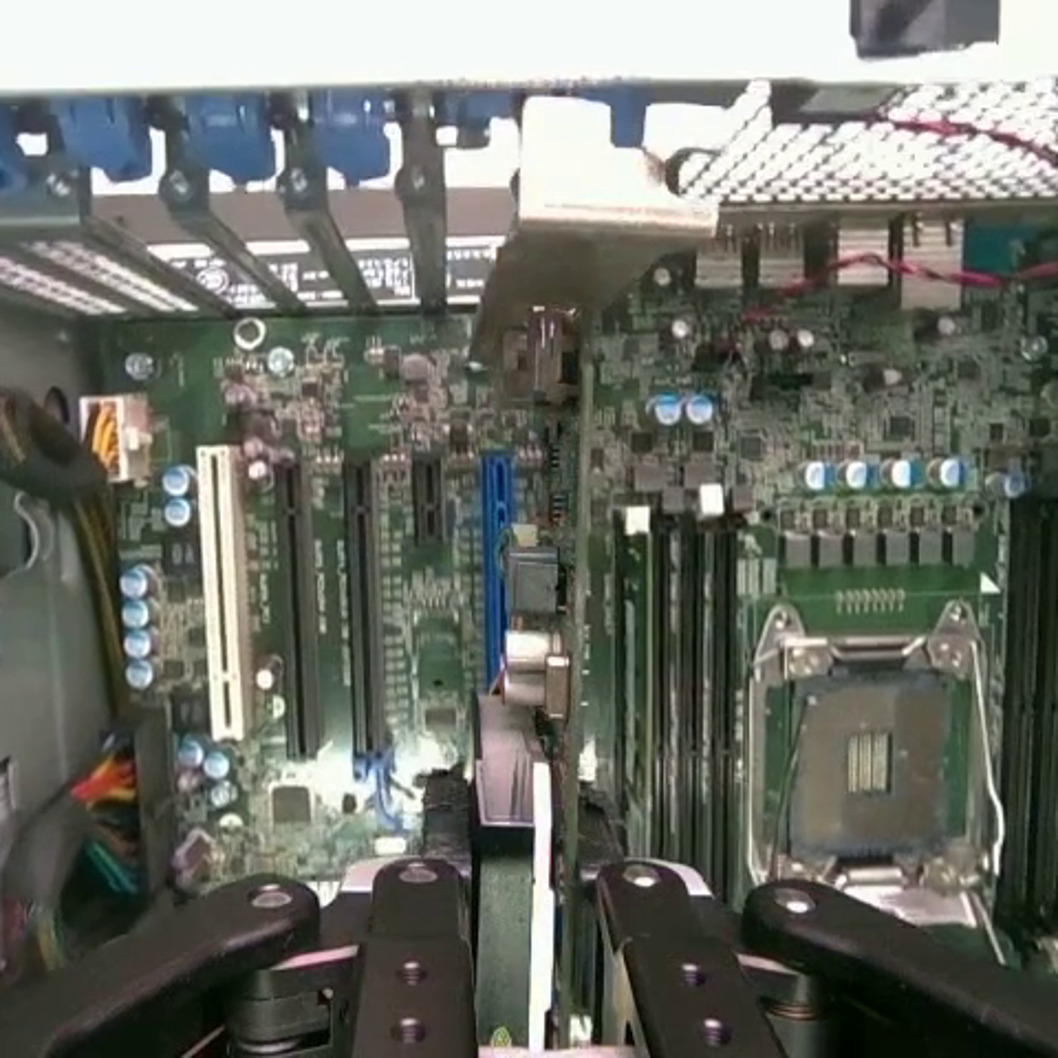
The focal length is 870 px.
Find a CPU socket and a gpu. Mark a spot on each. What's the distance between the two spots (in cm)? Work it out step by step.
CPU socket: pixel (867, 750), depth ≈ 27.4 cm
Gpu: pixel (519, 849), depth ≈ 12.4 cm
Gap across the image ≈ 12.1 cm
Depth gap = 27.4 − 12.4 = 15.0 cm
Straight-line distance = √(gap across the image² + depth gap²) = √(12.1² + 15.0²) = 19.3 cm
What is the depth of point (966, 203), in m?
0.222
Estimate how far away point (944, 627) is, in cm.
27.0
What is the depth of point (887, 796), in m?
0.274
